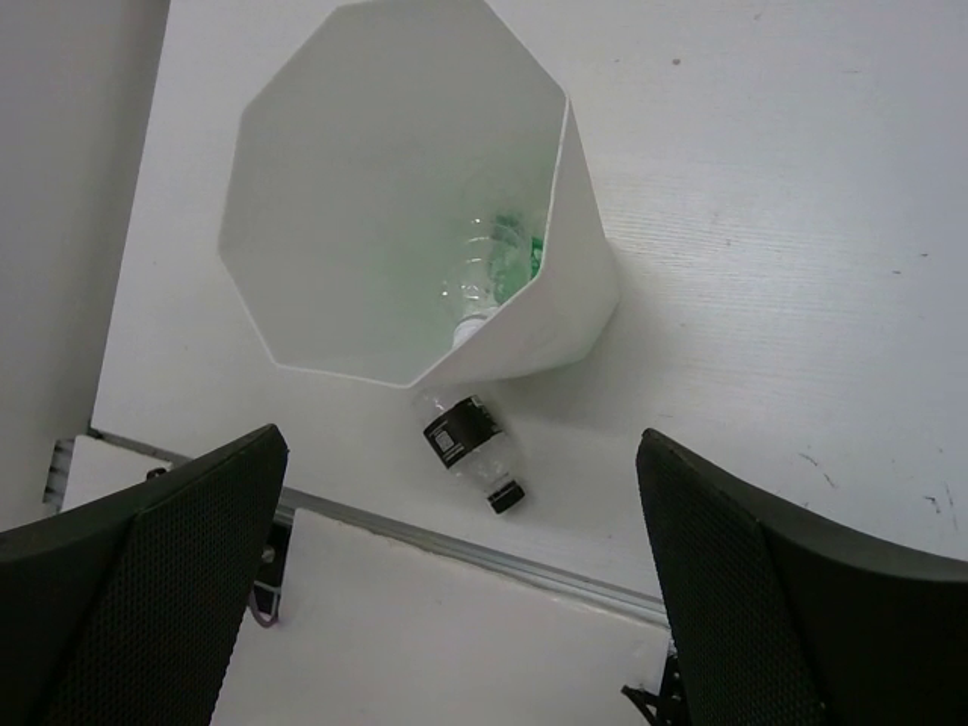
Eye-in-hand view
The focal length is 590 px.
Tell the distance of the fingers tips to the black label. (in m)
about 0.387 metres
